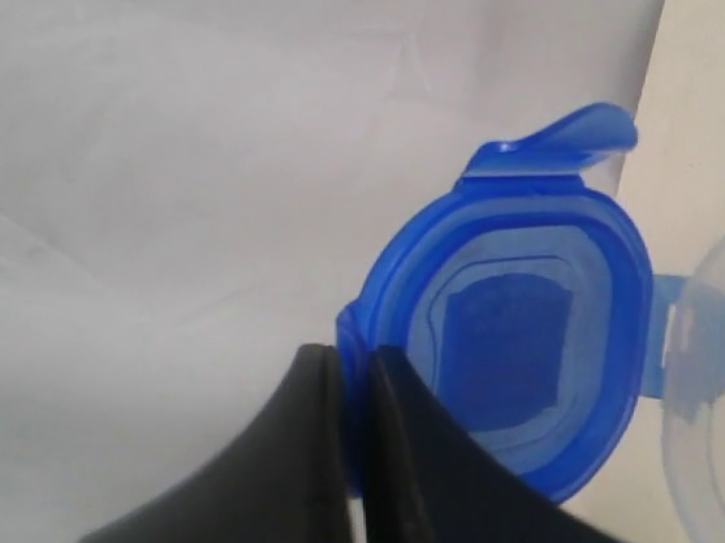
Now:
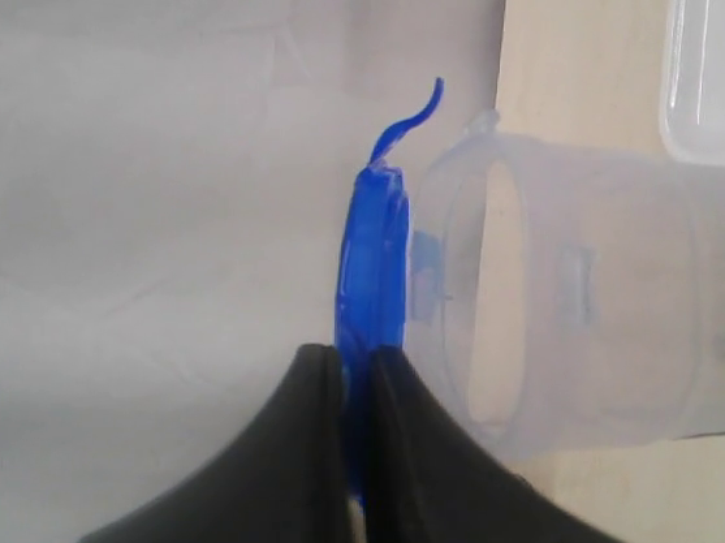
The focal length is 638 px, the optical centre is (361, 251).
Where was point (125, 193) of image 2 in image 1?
[221, 194]
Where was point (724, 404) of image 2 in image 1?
out of view
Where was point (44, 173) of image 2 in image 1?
[142, 163]
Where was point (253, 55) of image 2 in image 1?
[374, 63]
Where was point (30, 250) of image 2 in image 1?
[115, 242]
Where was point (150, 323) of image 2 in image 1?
[227, 335]
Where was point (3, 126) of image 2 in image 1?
[106, 109]
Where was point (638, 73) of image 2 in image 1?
out of view
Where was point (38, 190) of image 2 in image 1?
[133, 180]
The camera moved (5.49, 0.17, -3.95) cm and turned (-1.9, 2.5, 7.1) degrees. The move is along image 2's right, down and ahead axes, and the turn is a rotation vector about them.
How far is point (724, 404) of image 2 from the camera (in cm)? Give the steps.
In image 1: out of view, so can't triangulate
Depth by eye ≈ 14.3 cm
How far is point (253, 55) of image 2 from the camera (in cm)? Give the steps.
In image 1: (374, 63)
Lens distortion: small
Corrected for the turn = (374, 63) rotated by (1.9, -2.5, -7.1) degrees = (321, 41)
Shift in x = 321 - 253 = 68 px
Pixels from centre = 321 - 361 = -40 px
Depth = (focal length * move right - pixels from centre * move ahead) / shift = (638 * 5.49 - (-40) * (-3.95)) / 68 = (3502.62 - 158) / 68 = 3344.62 / 68 = 49.2 cm
